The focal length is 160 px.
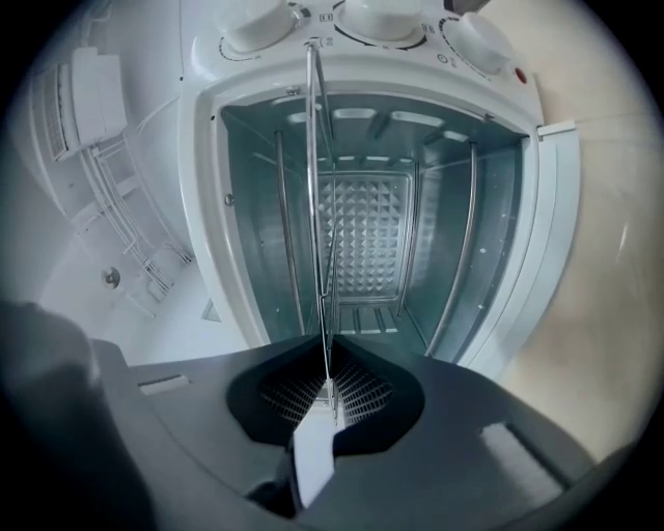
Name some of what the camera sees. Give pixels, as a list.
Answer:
- rack (315,206)

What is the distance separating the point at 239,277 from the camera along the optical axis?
0.313 ft

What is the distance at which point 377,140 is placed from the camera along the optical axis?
0.434 feet

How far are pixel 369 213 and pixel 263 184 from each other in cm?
23.2

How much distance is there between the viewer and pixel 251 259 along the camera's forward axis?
0.107 m

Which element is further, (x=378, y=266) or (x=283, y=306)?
(x=378, y=266)

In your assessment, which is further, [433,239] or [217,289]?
[433,239]

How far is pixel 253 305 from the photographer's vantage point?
4.27 inches

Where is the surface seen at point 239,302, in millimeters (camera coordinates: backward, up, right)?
(-99, -29, -67)

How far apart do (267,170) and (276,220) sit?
4.9 centimetres

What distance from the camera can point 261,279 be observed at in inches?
4.79

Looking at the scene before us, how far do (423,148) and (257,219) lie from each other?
187 millimetres

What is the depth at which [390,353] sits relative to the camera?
7.3 cm

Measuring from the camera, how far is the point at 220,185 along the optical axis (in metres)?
0.074

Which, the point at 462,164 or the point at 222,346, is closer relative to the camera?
the point at 462,164

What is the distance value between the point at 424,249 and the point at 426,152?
0.175m

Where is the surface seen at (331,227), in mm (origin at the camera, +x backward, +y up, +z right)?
(-323, 69, -5)

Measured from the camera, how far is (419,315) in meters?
0.288
